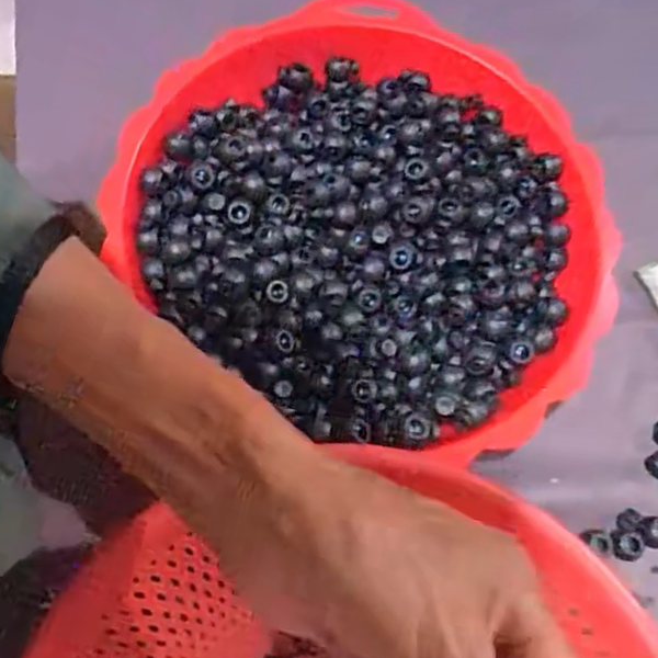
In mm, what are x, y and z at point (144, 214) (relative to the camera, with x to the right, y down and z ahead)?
(-95, -59, 358)

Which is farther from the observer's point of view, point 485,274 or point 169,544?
point 485,274

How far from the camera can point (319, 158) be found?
386 mm

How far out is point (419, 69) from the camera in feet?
1.322

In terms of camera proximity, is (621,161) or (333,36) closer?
(333,36)

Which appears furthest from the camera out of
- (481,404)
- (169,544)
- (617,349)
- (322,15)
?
(617,349)

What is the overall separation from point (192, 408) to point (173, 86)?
0.689 feet

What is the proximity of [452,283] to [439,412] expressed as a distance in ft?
0.240

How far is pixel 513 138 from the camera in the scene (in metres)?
0.395

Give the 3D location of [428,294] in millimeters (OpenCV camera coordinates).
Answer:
(50, -19, 379)

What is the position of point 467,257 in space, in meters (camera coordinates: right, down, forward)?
(0.070, -0.038, 0.381)

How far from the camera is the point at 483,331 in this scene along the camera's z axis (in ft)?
1.190

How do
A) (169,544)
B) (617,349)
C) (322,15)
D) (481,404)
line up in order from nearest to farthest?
1. (169,544)
2. (481,404)
3. (322,15)
4. (617,349)

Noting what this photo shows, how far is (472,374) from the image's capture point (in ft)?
1.166

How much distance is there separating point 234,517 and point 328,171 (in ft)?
0.740

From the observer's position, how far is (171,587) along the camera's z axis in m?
0.321

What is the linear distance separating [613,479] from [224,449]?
0.872 feet

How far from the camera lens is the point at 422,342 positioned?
14.38 inches

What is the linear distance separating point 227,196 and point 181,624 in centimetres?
20.8

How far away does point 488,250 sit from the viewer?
382 millimetres

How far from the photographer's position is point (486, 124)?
399mm

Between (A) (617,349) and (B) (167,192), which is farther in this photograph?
(A) (617,349)

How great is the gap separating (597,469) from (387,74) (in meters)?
0.243
